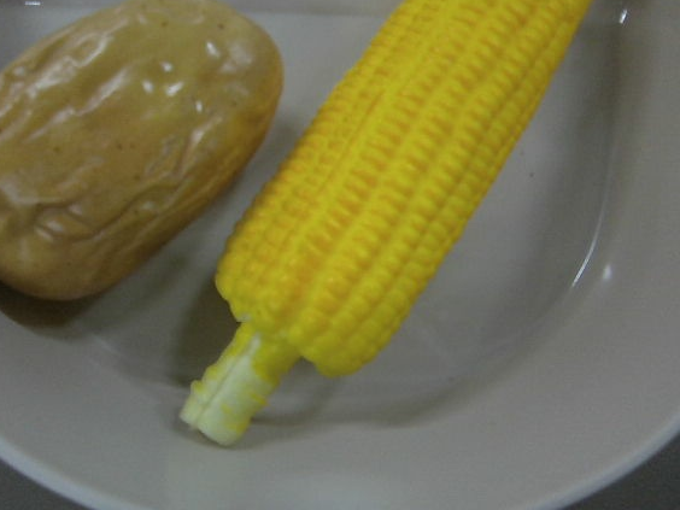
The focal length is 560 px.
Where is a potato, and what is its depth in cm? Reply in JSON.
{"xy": [103, 141], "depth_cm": 13.2}
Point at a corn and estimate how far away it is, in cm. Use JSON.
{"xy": [338, 245], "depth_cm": 13.5}
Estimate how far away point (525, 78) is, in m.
0.143
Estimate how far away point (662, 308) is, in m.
0.147
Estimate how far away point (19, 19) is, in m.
0.173
